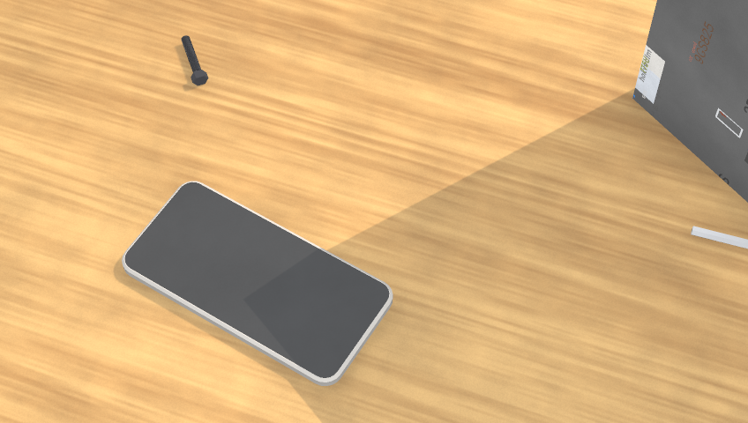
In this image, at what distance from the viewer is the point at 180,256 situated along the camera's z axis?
0.795 m

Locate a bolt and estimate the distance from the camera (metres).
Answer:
[194,63], 0.872 metres

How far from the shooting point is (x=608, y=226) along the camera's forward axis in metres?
0.812

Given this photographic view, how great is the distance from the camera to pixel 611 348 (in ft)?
2.522

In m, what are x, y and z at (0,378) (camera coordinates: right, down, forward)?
(-0.213, 0.095, 0.764)

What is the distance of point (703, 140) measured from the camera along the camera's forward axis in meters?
0.821

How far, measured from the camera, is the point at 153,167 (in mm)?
839

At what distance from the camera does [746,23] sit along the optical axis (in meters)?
0.724

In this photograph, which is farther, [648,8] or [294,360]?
[648,8]

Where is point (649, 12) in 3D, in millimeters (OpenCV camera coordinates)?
(185, -133, 899)

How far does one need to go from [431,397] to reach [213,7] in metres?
0.320

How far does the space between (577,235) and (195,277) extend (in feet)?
0.754

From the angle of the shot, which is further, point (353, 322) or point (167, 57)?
point (167, 57)

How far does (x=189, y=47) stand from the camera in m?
0.880

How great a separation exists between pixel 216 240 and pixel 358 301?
0.095 m

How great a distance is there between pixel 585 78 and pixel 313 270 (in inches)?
8.90

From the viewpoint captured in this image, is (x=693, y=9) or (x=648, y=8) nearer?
(x=693, y=9)

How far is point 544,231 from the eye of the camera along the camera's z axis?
0.811 m
